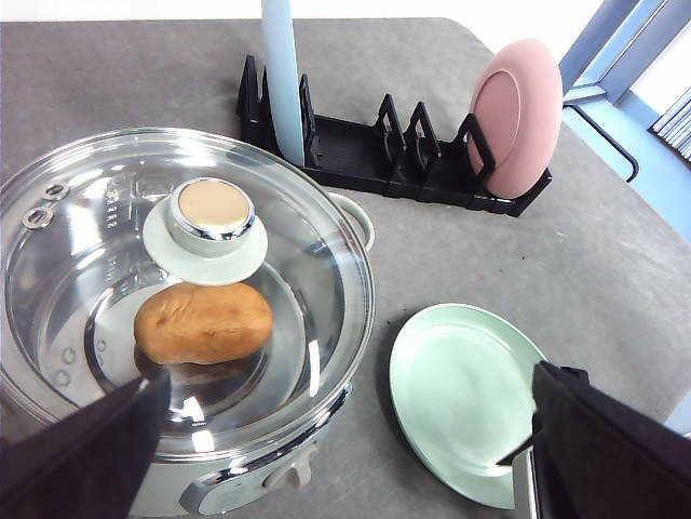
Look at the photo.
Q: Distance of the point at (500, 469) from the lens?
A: 45.5 centimeters
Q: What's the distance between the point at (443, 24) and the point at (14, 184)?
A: 94.6 centimeters
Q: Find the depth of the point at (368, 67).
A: 82.2 centimeters
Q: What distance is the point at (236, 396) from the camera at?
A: 37.9 centimeters
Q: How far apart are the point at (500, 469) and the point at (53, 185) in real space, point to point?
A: 42.8 centimeters
